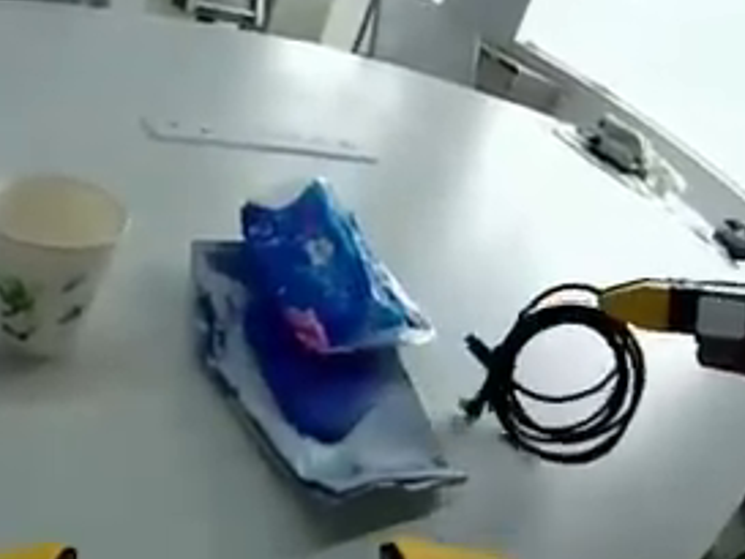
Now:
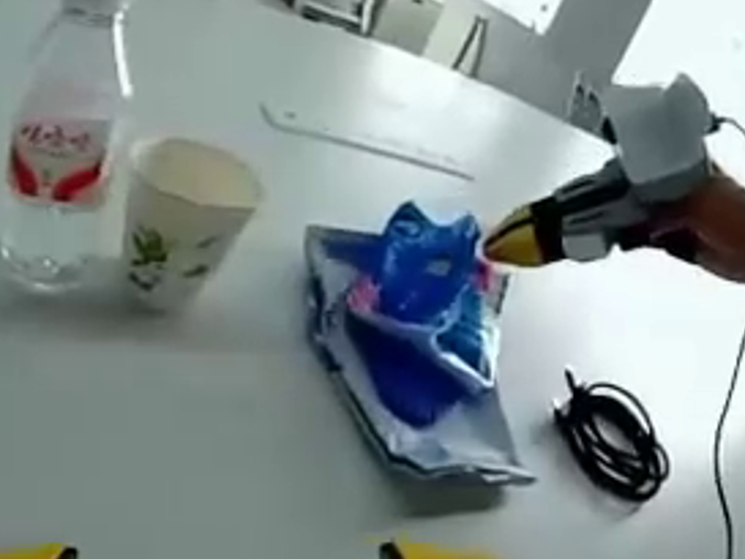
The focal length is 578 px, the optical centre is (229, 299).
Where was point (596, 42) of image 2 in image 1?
[495, 3]
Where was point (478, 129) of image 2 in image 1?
[376, 109]
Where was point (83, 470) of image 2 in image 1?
out of view
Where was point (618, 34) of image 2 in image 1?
out of view
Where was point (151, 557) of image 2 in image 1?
out of view
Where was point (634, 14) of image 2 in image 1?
out of view
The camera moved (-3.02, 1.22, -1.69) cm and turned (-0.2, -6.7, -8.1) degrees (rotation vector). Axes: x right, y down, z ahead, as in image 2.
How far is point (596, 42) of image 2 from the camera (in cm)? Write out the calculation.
Match in image 1: (495, 3)
Lens distortion: too large to triangulate
Depth ≈ 247.4 cm
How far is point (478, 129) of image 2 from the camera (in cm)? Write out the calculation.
Match in image 1: (376, 109)
Lens distortion: too large to triangulate
Depth ≈ 87.8 cm
